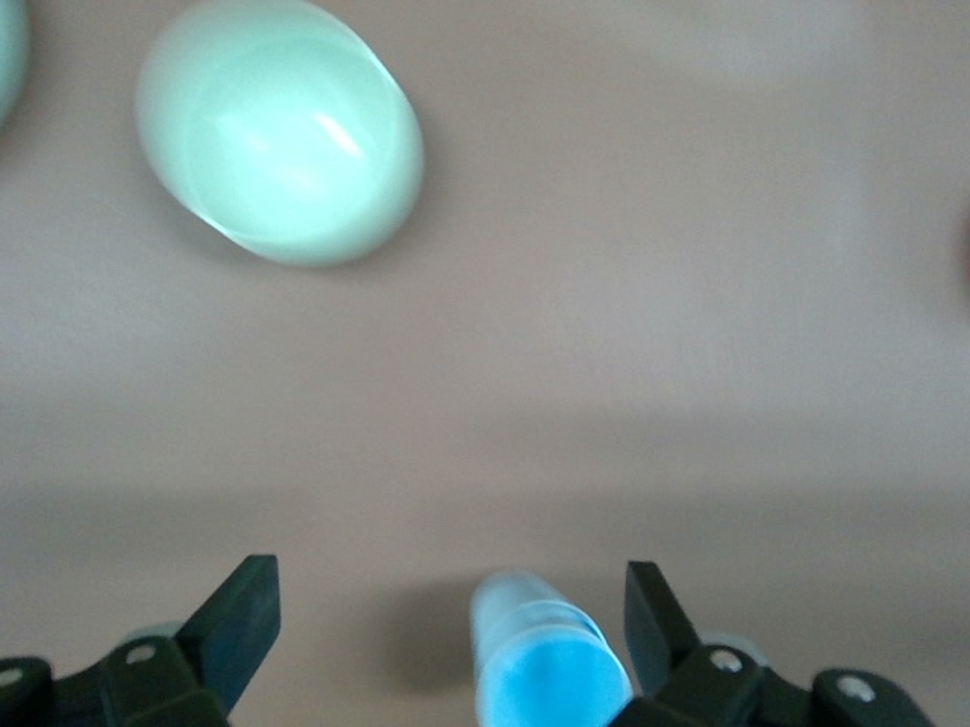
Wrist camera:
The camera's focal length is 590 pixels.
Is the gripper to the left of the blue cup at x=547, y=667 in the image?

Yes.

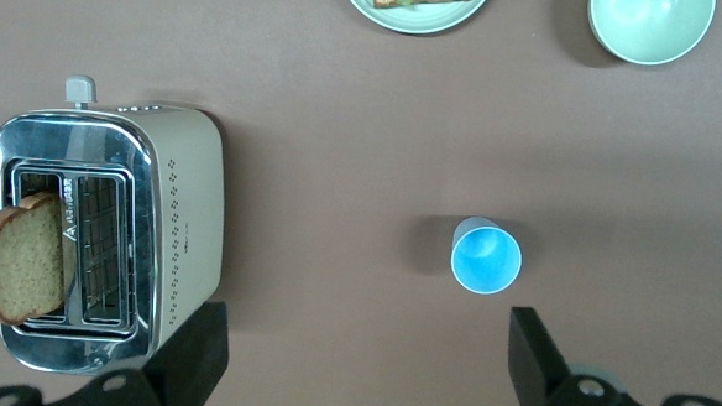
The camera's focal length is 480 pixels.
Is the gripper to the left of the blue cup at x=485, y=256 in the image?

Yes.

